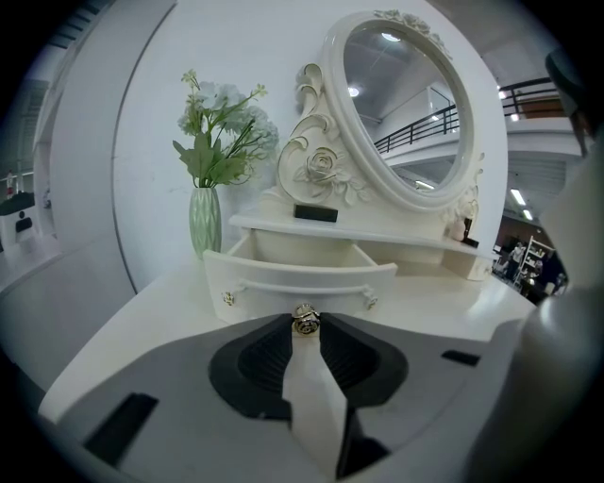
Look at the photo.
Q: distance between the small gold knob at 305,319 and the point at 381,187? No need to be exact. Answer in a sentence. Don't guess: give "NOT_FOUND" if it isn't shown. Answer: Going straight from the small gold knob at 305,319 to the point at 381,187 covers 30 cm.
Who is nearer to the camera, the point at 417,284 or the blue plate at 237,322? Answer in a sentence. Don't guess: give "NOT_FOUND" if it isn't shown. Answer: NOT_FOUND
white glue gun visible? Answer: No.
